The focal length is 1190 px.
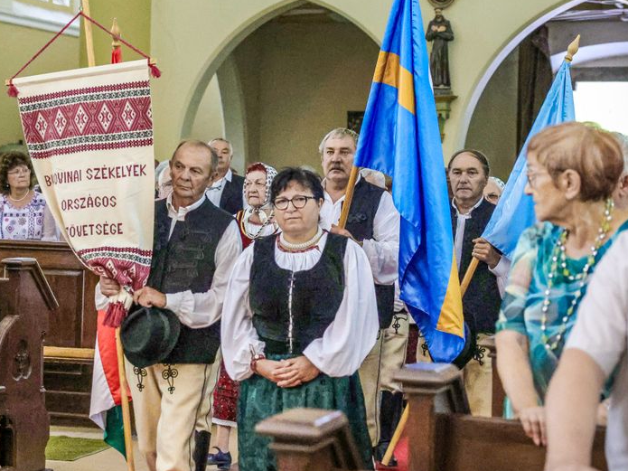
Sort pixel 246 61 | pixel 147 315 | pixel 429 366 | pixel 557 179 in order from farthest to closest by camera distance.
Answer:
pixel 246 61 > pixel 147 315 > pixel 429 366 > pixel 557 179

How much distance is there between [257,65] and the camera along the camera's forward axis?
51.2 ft

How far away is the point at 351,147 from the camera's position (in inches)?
212

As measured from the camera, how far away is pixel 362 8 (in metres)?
11.1

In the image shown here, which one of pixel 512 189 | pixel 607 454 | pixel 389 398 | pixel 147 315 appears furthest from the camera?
pixel 389 398

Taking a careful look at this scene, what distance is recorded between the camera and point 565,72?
5.57 m

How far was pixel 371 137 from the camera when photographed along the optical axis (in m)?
4.89

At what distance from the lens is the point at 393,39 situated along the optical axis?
16.2ft

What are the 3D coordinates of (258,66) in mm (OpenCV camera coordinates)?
(-727, -2236, 15643)

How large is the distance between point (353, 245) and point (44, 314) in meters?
2.52

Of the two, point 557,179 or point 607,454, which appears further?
point 557,179

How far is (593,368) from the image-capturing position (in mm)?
1992

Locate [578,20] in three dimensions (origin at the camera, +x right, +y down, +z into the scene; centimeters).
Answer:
(323, -264, 1472)

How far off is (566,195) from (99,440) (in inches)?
189

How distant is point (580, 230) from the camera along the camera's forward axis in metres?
2.65

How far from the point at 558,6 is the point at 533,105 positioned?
4227mm

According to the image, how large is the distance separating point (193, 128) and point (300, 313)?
12.2 metres

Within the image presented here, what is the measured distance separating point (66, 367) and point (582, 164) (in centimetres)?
514

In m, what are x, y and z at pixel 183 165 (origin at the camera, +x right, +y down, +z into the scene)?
(-0.48, -0.26, 4.34)

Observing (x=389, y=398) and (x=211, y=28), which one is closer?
(x=389, y=398)

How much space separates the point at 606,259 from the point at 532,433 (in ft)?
1.84

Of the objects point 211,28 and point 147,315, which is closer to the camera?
point 147,315

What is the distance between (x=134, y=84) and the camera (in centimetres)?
444
